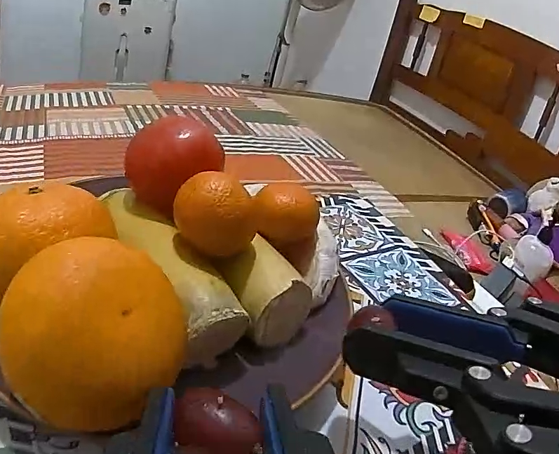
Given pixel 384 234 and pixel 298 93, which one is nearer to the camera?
pixel 384 234

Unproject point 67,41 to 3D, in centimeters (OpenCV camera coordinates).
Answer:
(-94.5, -90.7, 171.8)

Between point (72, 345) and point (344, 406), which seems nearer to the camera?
point (72, 345)

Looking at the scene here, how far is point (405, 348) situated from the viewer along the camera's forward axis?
0.13m

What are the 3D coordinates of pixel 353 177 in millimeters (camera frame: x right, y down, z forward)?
(166, -111, 951)

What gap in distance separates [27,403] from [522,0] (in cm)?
159.9

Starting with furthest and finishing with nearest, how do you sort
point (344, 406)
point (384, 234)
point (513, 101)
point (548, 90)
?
point (513, 101), point (548, 90), point (384, 234), point (344, 406)

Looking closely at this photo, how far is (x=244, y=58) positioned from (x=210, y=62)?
18.9 centimetres

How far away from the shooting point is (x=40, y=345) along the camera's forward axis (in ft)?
0.33

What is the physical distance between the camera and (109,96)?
3.462 ft

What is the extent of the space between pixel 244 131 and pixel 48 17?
134.1 cm

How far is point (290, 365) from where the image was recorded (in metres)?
0.18

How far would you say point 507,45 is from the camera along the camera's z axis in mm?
1204

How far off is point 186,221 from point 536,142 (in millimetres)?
1354

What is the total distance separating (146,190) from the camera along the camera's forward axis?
0.20 metres

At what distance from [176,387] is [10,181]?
2.050 feet

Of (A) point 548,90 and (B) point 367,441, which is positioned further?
(A) point 548,90

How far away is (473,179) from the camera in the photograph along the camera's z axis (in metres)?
1.25

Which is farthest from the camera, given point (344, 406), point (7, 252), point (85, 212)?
point (344, 406)

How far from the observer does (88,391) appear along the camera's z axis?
10.5cm

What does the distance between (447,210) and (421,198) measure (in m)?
0.07

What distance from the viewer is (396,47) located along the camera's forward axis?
1.62 metres

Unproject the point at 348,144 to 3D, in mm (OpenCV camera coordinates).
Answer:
(190, -224, 1150)
